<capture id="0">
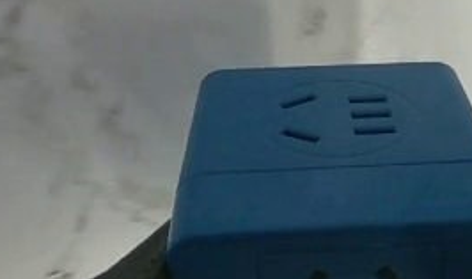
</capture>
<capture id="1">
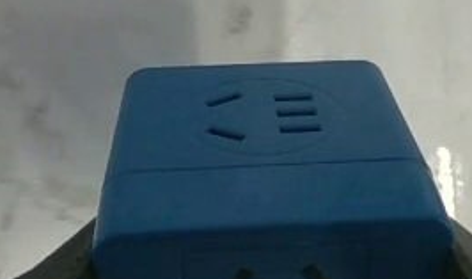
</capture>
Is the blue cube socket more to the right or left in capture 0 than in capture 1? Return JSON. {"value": "right"}
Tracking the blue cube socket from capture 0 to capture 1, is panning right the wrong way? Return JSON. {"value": "yes"}
